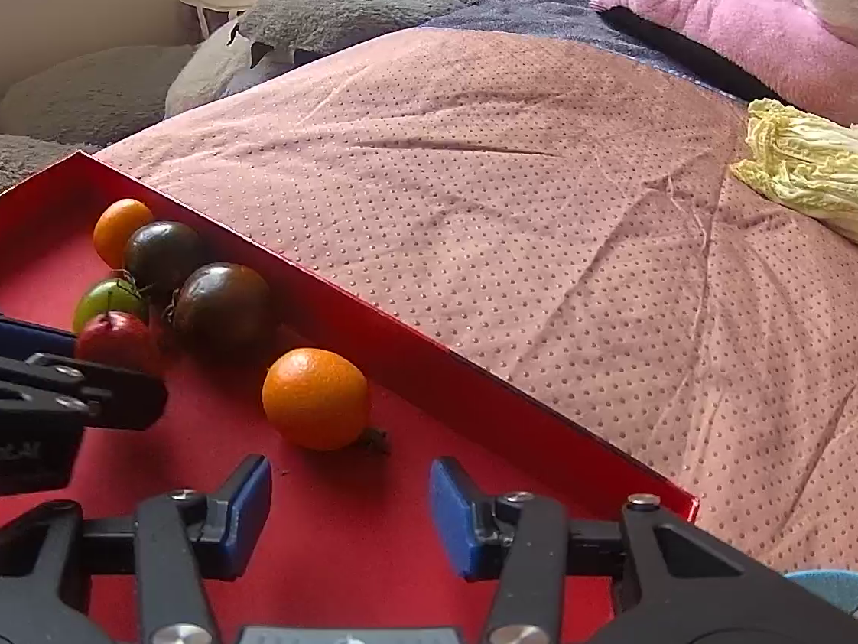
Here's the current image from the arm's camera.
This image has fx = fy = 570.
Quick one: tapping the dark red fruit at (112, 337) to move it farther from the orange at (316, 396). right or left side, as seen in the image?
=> right
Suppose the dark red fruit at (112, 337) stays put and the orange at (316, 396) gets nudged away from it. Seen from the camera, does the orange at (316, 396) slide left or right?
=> right
